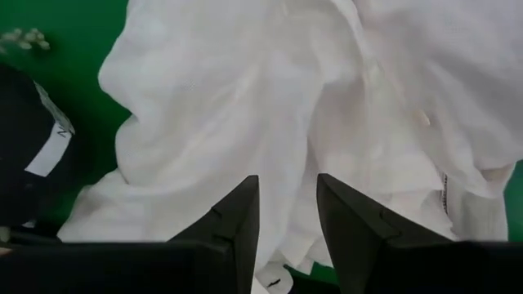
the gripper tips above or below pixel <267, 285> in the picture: above
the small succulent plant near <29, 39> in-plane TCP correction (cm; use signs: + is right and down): (-17.6, -6.3)
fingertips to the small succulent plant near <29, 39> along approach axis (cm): 10.6
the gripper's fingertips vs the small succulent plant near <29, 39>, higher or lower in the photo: lower
